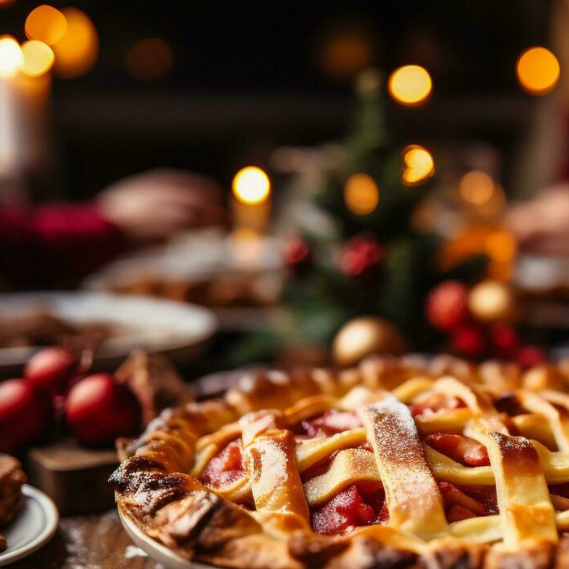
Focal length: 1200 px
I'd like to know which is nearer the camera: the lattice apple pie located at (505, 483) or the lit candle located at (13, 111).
lattice apple pie
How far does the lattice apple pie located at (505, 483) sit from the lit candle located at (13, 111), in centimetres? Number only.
119.6
